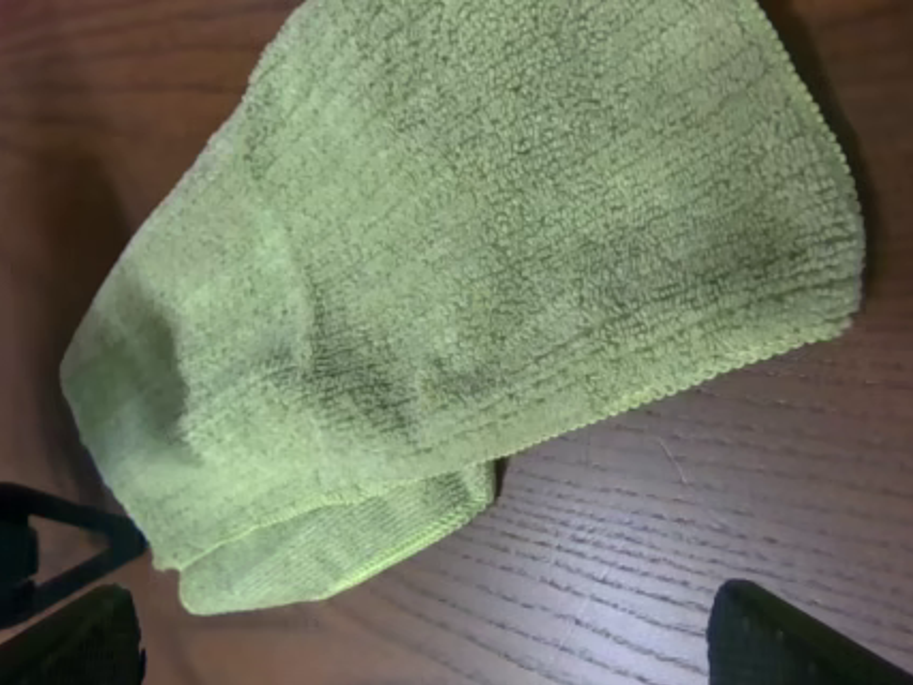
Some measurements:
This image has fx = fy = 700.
> Must the end effector translate rightward to align with the cloth at x=509, y=221?
Yep.
> Vertical misalignment, gripper frame, to the cloth at x=509, y=221: how much and which way?
Up 0.034 m.
> How far ahead of the fingertips, along the approach axis, is the cloth at x=509, y=221?
Around 0.109 m.
